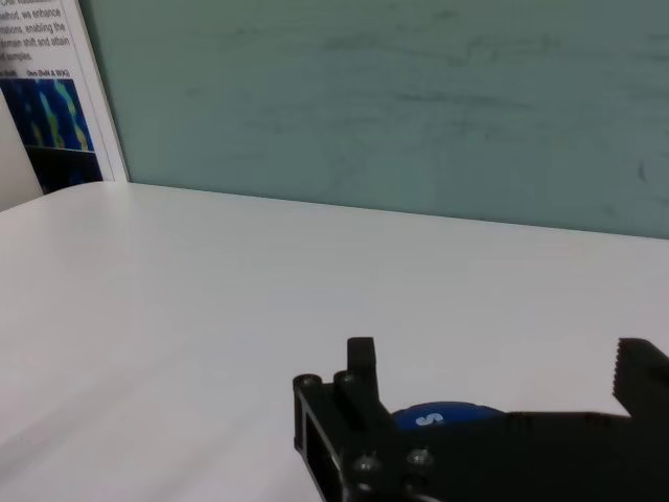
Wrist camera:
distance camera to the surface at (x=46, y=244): 23.4 inches
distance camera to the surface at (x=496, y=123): 19.5 inches
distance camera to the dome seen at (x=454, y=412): 9.9 inches
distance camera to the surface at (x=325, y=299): 17.2 inches
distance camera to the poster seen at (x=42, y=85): 29.6 inches
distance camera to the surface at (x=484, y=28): 18.5 inches
